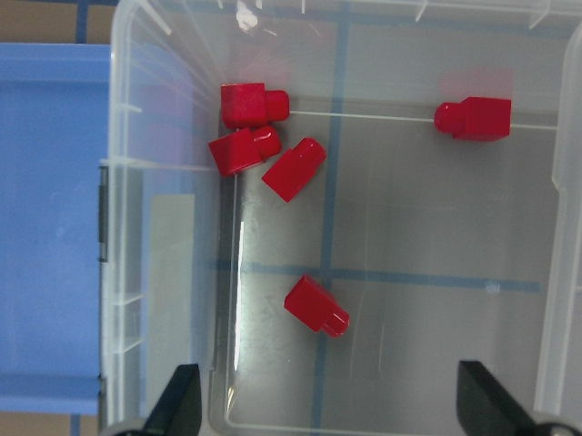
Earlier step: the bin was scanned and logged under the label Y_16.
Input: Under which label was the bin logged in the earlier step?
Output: Y_16
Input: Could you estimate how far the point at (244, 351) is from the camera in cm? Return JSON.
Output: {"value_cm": 40.7}
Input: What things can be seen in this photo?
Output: Several small red pieces in a clear bin, a blue tray beside it, and dark gripper tips at the bottom edge.
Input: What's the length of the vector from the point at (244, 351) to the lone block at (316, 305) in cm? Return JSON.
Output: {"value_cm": 9.3}
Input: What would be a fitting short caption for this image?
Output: Red pieces scattered in a clear bin
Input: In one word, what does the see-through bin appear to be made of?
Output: Plastic
